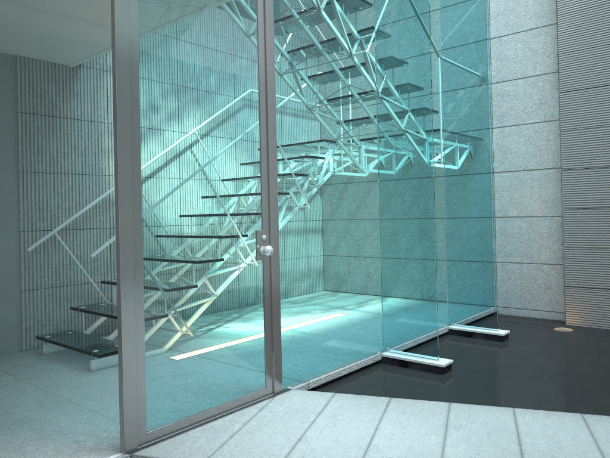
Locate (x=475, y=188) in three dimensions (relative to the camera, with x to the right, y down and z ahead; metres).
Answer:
(1.26, -0.17, 3.91)

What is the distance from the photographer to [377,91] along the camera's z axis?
11.0ft

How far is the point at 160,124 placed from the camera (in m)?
2.13

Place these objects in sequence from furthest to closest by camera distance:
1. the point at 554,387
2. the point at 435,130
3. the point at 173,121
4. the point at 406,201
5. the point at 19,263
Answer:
1. the point at 435,130
2. the point at 19,263
3. the point at 406,201
4. the point at 554,387
5. the point at 173,121

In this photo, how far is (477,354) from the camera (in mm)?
3432

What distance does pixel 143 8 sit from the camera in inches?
81.9

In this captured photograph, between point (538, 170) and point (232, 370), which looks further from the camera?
point (538, 170)

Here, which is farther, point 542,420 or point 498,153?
point 498,153

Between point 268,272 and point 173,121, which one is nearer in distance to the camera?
point 173,121

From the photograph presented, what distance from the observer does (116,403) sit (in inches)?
98.9

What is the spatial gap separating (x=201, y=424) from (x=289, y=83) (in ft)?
5.48

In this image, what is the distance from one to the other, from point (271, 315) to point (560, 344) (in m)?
2.22

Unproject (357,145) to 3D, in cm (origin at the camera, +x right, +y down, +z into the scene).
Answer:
(32, -39, 318)

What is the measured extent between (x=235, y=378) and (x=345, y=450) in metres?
0.66

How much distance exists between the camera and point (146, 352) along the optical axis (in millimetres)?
2055

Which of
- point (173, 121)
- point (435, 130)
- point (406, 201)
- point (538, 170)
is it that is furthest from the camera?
point (538, 170)

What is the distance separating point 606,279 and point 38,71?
444 centimetres

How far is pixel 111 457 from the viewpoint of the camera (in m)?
1.94

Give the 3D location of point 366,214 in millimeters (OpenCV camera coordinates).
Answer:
(374, 23, 3230)

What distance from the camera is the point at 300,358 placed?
2.74 m

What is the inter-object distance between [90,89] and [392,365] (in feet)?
9.65

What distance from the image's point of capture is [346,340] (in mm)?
3046

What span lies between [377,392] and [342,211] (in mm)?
1002
